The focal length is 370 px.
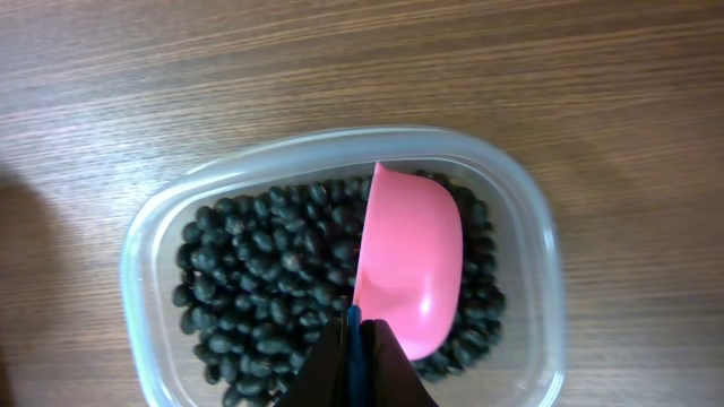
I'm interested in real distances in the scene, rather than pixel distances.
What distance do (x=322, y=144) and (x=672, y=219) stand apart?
182mm

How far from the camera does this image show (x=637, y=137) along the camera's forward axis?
0.181 meters

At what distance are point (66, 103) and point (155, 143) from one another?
61mm

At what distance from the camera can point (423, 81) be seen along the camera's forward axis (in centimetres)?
19.0

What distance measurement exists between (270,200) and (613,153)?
0.170m

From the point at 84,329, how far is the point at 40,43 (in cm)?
17.5

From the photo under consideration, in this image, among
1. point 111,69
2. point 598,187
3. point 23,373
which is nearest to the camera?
point 598,187

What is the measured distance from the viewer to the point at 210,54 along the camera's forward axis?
20.2 centimetres

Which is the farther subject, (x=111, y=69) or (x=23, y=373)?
(x=23, y=373)

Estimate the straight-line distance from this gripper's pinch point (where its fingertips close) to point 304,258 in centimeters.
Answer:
6.9

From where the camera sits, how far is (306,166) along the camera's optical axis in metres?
0.201

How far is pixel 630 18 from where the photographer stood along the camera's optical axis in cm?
17.6

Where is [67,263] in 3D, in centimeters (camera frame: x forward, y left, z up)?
(22.5, 18.1, -3.8)

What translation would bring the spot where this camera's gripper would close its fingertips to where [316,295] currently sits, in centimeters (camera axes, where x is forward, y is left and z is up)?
(6.3, 1.8, -0.5)

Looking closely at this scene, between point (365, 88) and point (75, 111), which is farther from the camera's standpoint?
point (75, 111)

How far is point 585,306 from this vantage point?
19.1cm

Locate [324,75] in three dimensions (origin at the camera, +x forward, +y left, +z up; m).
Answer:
(0.196, 0.018, 0.068)

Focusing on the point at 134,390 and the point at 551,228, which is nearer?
the point at 551,228

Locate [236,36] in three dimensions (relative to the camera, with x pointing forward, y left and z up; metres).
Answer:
(0.200, 0.066, 0.091)

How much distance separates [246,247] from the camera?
0.160 m

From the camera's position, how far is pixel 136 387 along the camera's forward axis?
0.747ft

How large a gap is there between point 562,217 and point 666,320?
7.5 centimetres

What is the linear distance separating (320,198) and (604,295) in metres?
0.156

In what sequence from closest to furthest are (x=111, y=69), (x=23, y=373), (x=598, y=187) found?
(x=598, y=187) < (x=111, y=69) < (x=23, y=373)

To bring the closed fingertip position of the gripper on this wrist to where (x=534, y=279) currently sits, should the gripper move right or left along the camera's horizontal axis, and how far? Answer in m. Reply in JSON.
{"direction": "right", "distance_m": 0.093}

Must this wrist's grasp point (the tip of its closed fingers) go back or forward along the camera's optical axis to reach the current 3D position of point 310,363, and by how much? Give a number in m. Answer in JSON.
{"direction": "back", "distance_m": 0.026}

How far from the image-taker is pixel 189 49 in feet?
0.667
